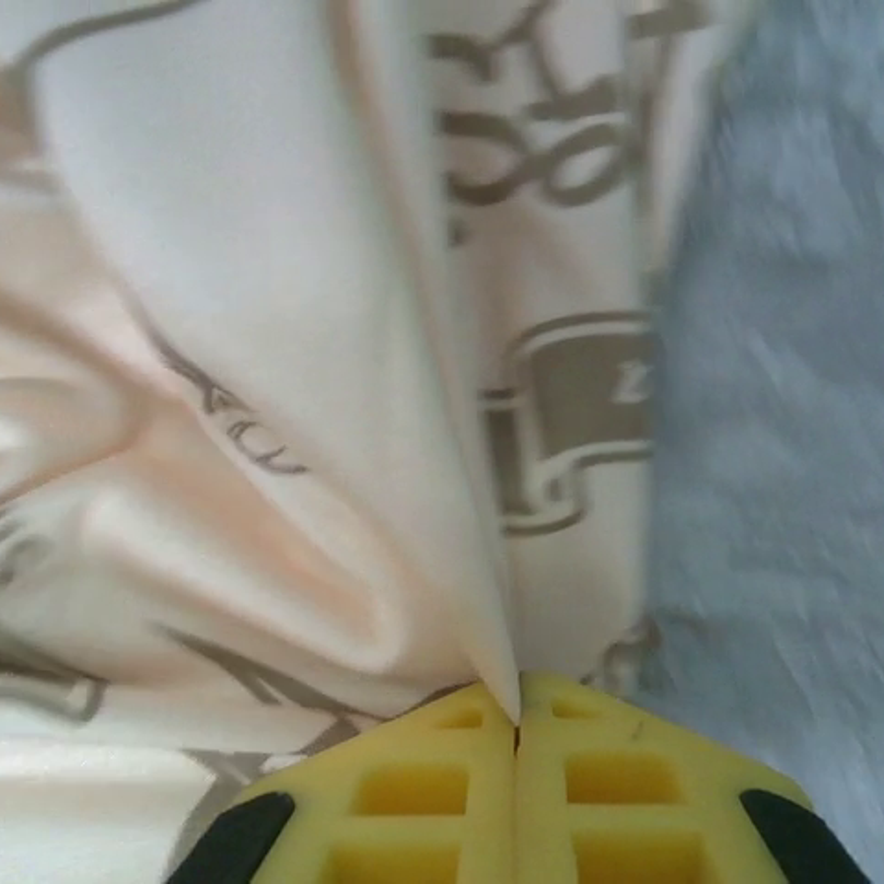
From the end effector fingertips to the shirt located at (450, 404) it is 4 cm.
